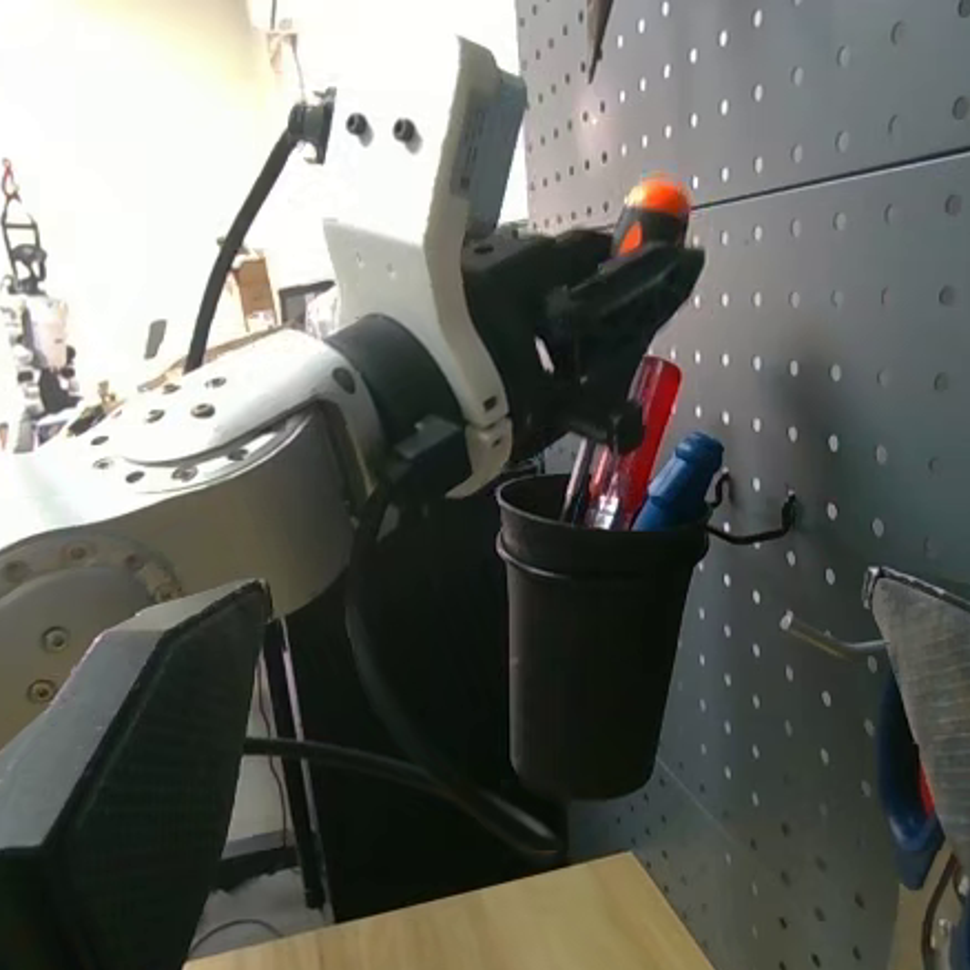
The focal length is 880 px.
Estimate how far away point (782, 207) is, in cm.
31.2
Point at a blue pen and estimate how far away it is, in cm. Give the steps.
Location: (678, 475)
Edge pixels: (666, 531), (707, 435)
Size in the image = sqrt((707 - 666)**2 + (531 - 435)**2) = 104 px
Real size ~ 3.8 cm
Depth = focal length * real size / size in the image = 880 * 3.8 / 104 = 32.2 cm
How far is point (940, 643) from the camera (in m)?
0.092
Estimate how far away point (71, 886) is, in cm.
6.1
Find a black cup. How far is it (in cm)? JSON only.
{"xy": [594, 643], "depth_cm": 31.4}
